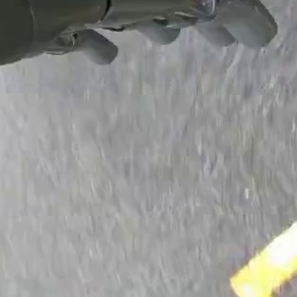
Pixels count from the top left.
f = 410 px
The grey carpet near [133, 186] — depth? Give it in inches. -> 35.5 in
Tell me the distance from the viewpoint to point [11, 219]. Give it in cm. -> 130.1 cm
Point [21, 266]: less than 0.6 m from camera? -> nope
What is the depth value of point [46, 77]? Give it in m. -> 1.070 m
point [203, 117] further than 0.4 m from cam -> yep
